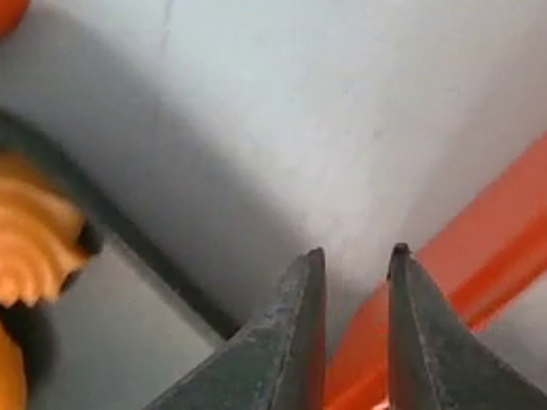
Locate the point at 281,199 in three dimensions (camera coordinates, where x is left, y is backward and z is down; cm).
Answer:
(-0.3, -21.8, -0.1)

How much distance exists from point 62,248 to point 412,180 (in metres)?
0.090

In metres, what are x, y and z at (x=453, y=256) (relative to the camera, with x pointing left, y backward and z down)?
(-0.038, -0.188, 0.011)

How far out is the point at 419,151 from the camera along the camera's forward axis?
0.201 m

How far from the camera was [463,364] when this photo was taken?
9.4cm

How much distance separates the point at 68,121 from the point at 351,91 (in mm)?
72

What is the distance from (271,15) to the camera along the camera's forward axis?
19.9 cm

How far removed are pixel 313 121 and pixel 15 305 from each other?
105mm

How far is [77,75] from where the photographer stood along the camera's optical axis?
221 millimetres

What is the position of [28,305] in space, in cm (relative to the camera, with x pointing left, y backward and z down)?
(6.6, -25.7, 2.7)

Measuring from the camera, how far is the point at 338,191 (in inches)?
8.33

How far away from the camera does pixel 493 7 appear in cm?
18.3

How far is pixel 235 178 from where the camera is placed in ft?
0.719

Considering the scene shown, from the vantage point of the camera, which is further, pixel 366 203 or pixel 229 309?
pixel 229 309

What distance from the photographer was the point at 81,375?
0.261 meters

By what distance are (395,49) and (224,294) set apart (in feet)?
0.259

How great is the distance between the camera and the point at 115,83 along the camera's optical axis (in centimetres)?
21.9

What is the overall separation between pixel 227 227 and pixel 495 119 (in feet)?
0.235
